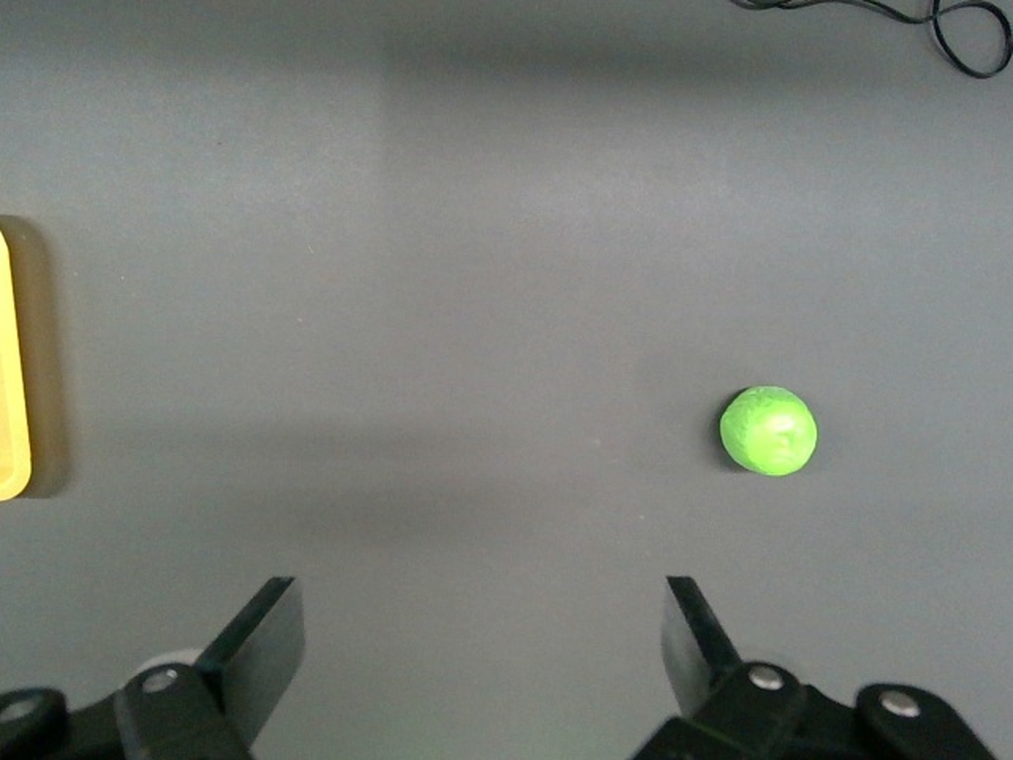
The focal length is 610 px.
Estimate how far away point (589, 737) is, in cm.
62.3
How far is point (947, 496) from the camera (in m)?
0.571
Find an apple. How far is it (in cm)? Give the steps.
Position in the image: (768, 428)
Opposite edges: (768, 387), (768, 475)
Span in the image = 475 − 387 = 88 px
Actual span ≈ 7.6 cm
Distance = focal length × actual span ÷ span in the image = 610 × 7.6 ÷ 88 = 52.7 cm
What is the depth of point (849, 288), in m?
0.540
